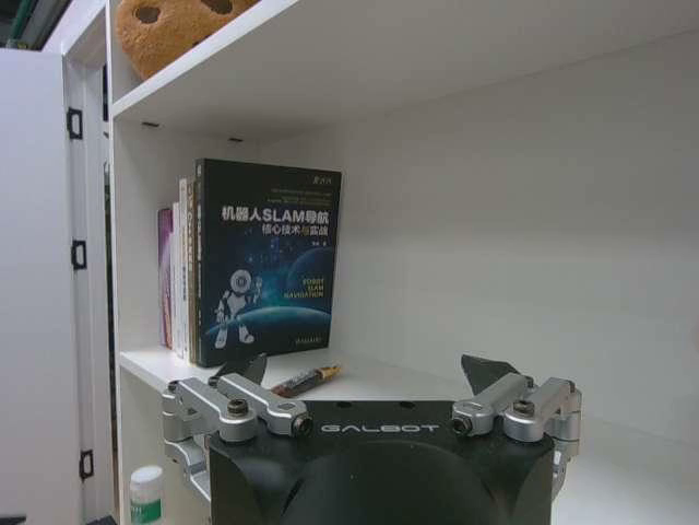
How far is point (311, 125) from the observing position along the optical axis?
1.978 feet

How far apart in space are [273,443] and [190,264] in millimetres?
463

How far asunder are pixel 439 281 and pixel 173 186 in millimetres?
426

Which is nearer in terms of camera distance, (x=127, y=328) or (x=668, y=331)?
(x=668, y=331)

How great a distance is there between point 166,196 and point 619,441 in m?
0.626

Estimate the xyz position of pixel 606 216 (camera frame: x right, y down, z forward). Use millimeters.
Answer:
(226, -43, 366)

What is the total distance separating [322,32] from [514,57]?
0.171 meters

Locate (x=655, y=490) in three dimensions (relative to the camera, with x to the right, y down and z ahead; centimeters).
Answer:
(20.3, 14.7, 27.7)

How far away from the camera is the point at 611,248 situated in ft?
1.194

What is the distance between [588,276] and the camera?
37.9 cm

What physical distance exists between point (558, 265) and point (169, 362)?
0.477 meters

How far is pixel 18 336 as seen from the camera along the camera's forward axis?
110.2 cm

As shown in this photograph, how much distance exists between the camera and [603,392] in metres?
0.373

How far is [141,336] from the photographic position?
627 millimetres

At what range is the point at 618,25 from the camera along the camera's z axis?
1.027ft

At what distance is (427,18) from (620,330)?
298 mm

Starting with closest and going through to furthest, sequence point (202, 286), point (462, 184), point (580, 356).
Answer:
point (580, 356) < point (462, 184) < point (202, 286)

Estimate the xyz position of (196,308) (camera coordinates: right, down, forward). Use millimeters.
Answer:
(-186, 54, 535)

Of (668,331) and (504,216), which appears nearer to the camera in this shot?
(668,331)

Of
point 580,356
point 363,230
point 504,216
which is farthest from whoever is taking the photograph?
point 363,230

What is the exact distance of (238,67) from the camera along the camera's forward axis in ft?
1.318

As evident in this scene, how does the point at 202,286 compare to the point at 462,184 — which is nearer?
the point at 462,184

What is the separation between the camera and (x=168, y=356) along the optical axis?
589 mm
